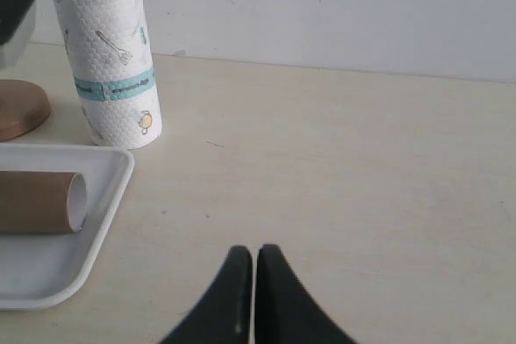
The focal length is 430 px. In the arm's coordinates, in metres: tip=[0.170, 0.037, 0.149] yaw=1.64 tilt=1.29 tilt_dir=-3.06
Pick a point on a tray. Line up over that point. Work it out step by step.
Tray: at (32, 266)
Going straight down, the gripper lands: below the image
Error right in the image ≈ -0.172 m
Error up in the image ≈ 0.142 m
Image right, in the arm's axes = (cos(yaw), sin(yaw)) = (cos(1.64), sin(1.64)) = (-0.069, 0.998)
Image up, in the arm's axes = (-sin(yaw), cos(yaw)) = (-0.998, -0.069)
Move = error right * image right + error up * image up = -0.172 * (-0.069, 0.998) + 0.142 * (-0.998, -0.069) = (-0.130, -0.181) m
Target = tip + move = (0.170, 0.037) + (-0.130, -0.181) = (0.040, -0.144) m
Distance to move = sqrt((-0.130)^2 + (-0.181)^2) = 0.223 m
Lined up before moving (within 0.02 m)? 0.223 >= 0.02, so no
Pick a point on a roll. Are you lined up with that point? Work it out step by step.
Roll: at (111, 55)
Going straight down, the gripper lands: below the image
Error right in the image ≈ -0.138 m
Error up in the image ≈ 0.308 m
Image right, in the arm's axes = (cos(yaw), sin(yaw)) = (cos(1.64), sin(1.64)) = (-0.069, 0.998)
Image up, in the arm's axes = (-sin(yaw), cos(yaw)) = (-0.998, -0.069)
Move = error right * image right + error up * image up = -0.138 * (-0.069, 0.998) + 0.308 * (-0.998, -0.069) = (-0.298, -0.159) m
Target = tip + move = (0.170, 0.037) + (-0.298, -0.159) = (-0.128, -0.122) m
Distance to move = sqrt((-0.298)^2 + (-0.159)^2) = 0.338 m
Lined up (within 0.02 m)? 0.338 >= 0.02, so no
